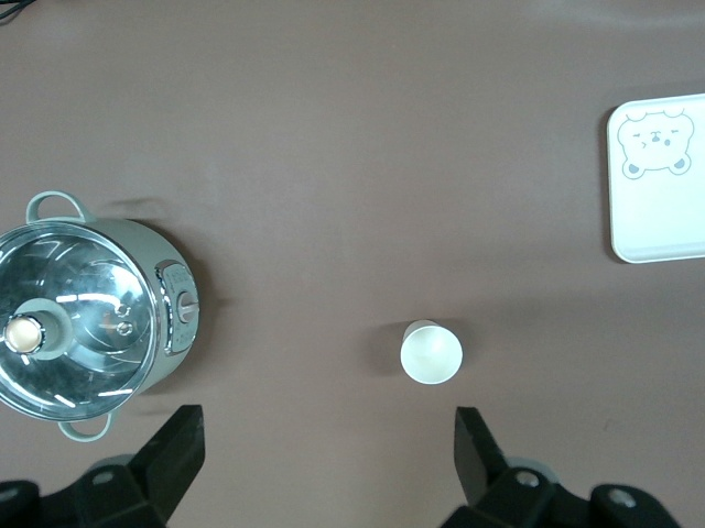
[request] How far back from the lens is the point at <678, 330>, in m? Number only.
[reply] 0.610
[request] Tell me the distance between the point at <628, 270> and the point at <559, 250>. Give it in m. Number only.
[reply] 0.104
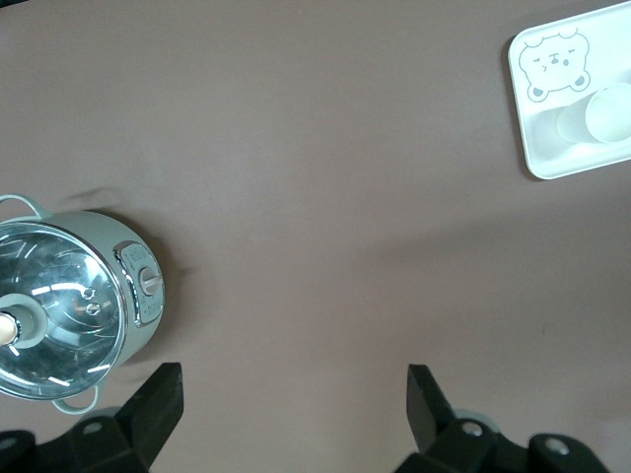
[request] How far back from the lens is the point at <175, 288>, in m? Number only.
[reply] 0.623
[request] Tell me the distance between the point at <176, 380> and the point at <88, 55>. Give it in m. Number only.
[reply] 0.614
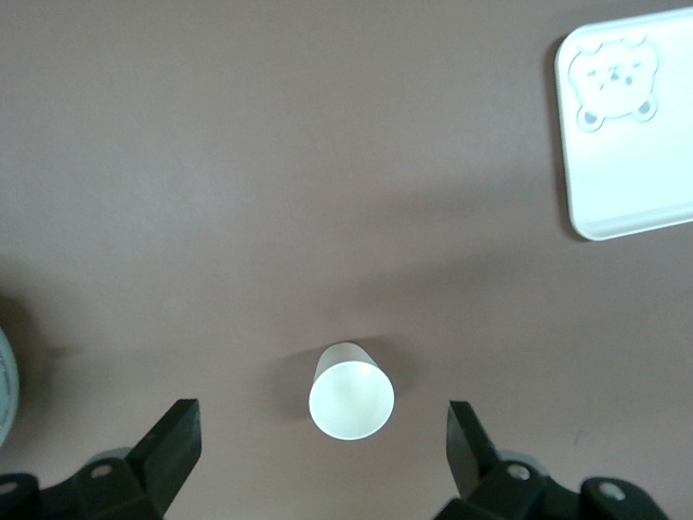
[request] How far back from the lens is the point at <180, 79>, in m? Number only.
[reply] 0.402
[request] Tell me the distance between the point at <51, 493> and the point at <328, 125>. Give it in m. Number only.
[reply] 0.377
